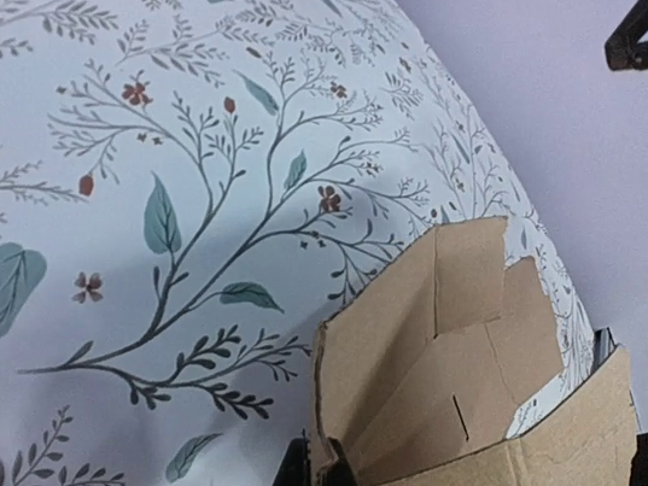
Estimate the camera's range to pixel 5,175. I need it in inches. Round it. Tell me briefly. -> The camera sees pixel 5,175 at a depth of 4in.
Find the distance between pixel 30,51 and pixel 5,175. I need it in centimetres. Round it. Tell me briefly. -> The vector from pixel 30,51 to pixel 5,175 has a length of 6cm.
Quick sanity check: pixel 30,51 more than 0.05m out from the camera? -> Yep
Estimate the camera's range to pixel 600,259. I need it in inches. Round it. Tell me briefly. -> In this image, the depth of pixel 600,259 is roughly 18in.
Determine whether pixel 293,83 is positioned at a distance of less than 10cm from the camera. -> Nope
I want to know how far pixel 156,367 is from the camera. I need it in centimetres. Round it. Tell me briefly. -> From the viewpoint of this photo, pixel 156,367 is 12cm away.
